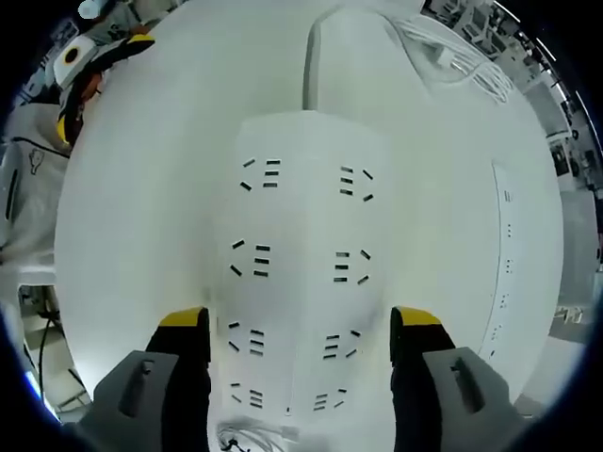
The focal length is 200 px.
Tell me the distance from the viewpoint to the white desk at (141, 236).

The depth is 12 centimeters.

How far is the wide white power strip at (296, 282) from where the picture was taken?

I'd estimate 9 centimeters.

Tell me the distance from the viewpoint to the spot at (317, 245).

Approximately 9 centimeters.

